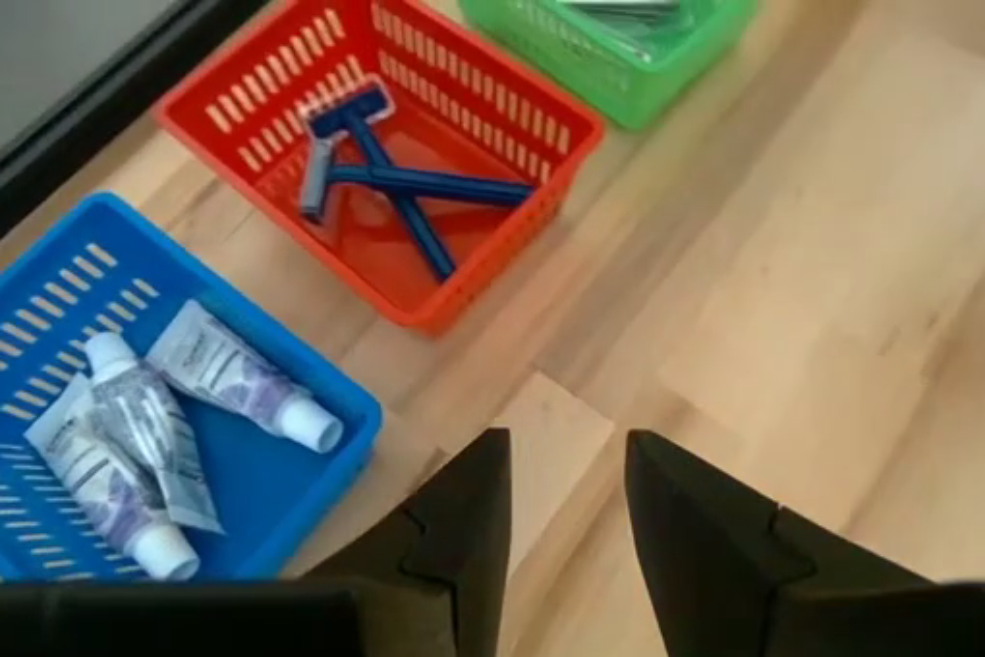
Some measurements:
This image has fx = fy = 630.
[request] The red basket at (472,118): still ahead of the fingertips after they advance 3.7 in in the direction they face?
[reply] yes
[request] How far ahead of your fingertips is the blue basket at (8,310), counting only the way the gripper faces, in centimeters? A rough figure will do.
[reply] 13 cm
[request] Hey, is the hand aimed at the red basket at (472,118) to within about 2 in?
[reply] no
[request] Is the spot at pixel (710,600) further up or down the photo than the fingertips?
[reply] down
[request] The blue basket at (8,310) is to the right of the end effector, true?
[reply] no
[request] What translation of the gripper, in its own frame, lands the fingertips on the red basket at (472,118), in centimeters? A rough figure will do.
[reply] 3 cm to the left, then 6 cm up, then 21 cm forward
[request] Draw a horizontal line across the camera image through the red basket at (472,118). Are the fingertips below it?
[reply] yes
